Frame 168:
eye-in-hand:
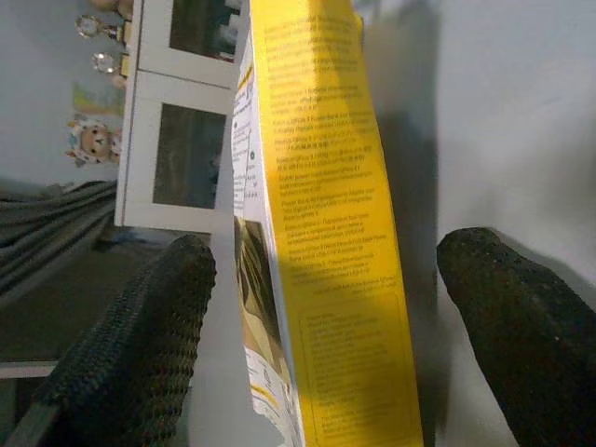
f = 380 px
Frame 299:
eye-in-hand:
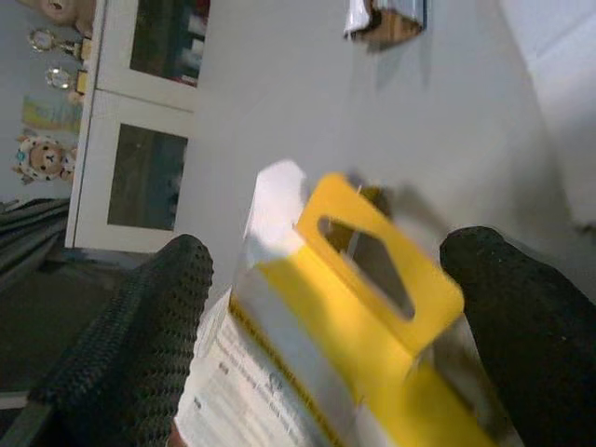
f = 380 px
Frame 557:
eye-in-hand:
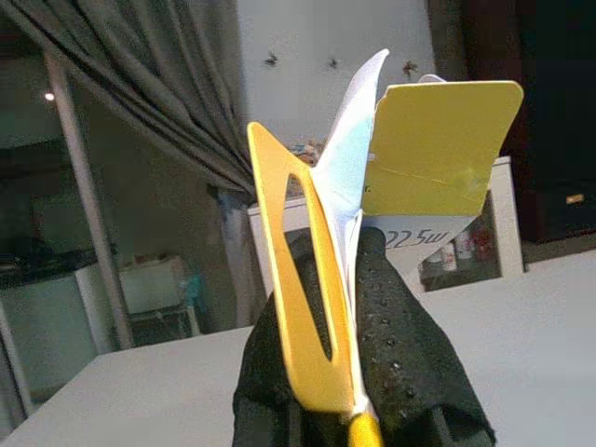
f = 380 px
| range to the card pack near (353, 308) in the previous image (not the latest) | 10.6 cm |
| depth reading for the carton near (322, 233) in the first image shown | 9.8 cm |
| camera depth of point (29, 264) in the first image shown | 103.9 cm |
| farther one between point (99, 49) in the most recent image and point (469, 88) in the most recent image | Point (99, 49) in the most recent image |
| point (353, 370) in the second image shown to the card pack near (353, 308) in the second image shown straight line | 1.7 cm |
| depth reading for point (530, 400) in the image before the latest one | 6.8 cm |
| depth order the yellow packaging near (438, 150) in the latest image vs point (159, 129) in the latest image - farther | Point (159, 129) in the latest image |
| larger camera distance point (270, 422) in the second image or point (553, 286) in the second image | Point (270, 422) in the second image |
